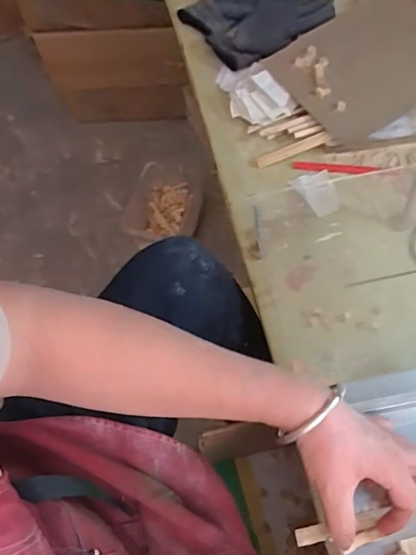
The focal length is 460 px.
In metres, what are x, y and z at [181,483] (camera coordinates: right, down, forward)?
(-0.031, 0.232, 0.479)

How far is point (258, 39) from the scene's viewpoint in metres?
0.824

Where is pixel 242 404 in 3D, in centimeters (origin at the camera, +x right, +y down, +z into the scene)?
(2.6, 9.8, 33.2)

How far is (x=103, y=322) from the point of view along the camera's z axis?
343 millimetres

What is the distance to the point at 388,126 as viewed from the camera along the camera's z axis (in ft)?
2.316

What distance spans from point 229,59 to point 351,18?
19.4 centimetres

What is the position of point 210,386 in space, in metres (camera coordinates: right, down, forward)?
(0.003, 0.082, 0.326)

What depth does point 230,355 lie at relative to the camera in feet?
1.151

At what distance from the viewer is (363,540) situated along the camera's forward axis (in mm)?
341

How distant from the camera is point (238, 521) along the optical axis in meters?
0.497

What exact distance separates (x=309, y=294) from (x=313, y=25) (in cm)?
42.6

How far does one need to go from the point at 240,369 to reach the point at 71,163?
1.494 m

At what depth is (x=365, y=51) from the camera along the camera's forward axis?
0.774m

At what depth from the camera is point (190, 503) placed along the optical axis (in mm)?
480

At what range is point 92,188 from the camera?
1.609 m

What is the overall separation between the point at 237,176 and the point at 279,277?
0.548ft
